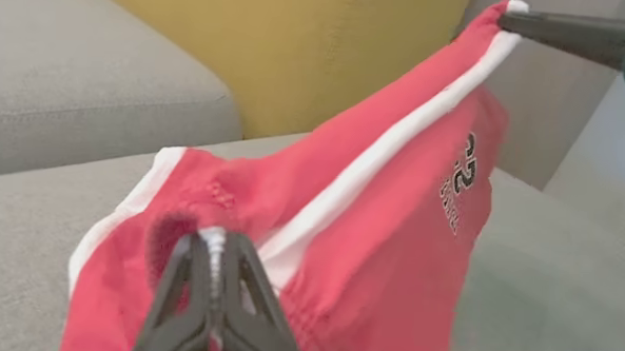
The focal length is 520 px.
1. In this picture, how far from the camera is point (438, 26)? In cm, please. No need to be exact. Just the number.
82
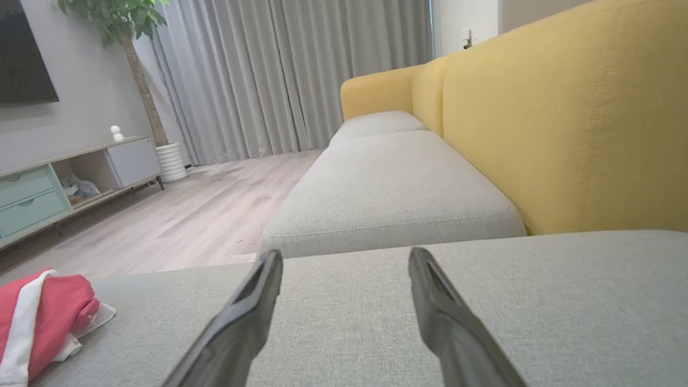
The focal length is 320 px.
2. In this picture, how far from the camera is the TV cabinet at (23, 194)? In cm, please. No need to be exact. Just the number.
174
